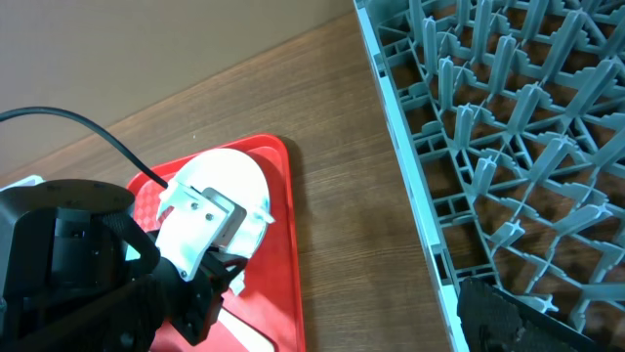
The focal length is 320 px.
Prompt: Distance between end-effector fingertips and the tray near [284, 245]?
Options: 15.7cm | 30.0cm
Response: 30.0cm

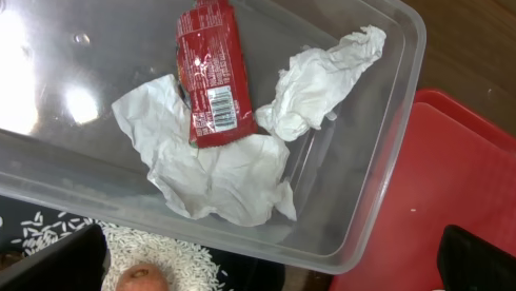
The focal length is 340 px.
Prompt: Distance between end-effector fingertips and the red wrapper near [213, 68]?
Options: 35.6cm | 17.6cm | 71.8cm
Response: 17.6cm

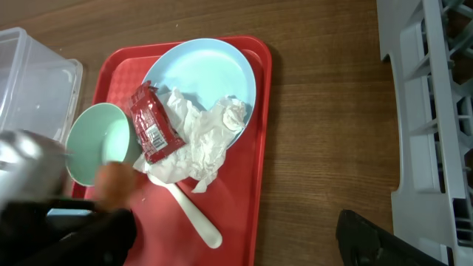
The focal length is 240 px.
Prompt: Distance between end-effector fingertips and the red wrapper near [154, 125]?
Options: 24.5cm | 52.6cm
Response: 24.5cm

